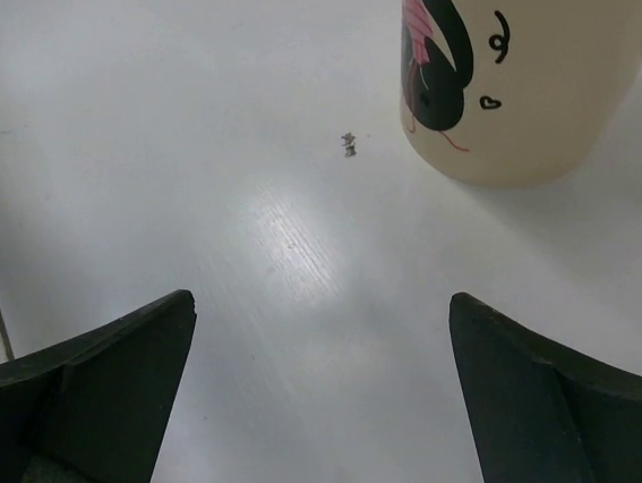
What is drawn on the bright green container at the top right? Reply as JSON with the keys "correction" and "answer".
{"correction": "The container is beige or cream, not bright green.", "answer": "It has a black and pink design, with a small black heart outline and a curly black mark beside it."}

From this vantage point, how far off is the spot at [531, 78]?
29.3 cm

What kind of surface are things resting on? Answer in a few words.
A smooth, slightly shiny white surface

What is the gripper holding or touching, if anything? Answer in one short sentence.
The gripper isn't holding anything; its jaws are open and empty.

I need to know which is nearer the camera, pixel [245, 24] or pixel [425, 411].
pixel [425, 411]

